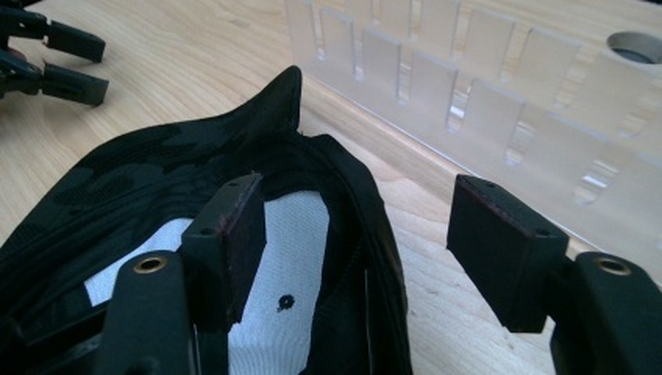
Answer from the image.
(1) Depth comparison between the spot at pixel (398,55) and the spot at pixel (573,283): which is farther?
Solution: The spot at pixel (398,55)
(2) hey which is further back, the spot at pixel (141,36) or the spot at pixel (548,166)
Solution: The spot at pixel (141,36)
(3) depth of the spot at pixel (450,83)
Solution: ~18 centimeters
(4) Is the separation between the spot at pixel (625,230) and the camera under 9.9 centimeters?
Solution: No
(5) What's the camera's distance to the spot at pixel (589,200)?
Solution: ~17 centimeters
